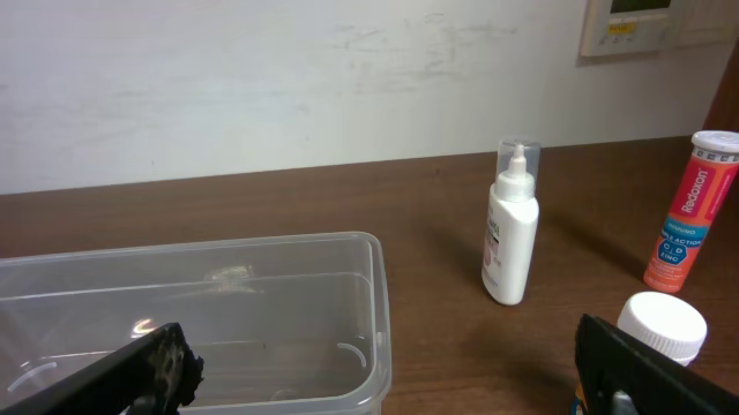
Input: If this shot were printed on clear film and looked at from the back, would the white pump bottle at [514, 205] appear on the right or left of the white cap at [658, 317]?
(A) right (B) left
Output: (A) right
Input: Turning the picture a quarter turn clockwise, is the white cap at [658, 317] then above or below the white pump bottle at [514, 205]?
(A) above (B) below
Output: (B) below
